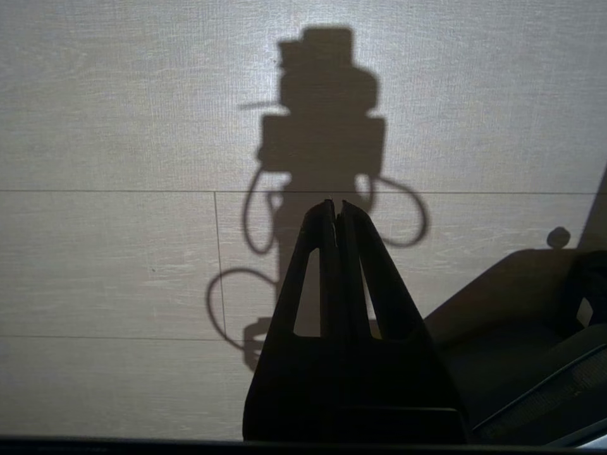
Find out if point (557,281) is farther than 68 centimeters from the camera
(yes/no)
no

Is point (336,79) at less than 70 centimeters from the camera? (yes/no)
yes

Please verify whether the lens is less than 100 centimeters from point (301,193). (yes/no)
yes

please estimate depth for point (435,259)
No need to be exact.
47 centimeters

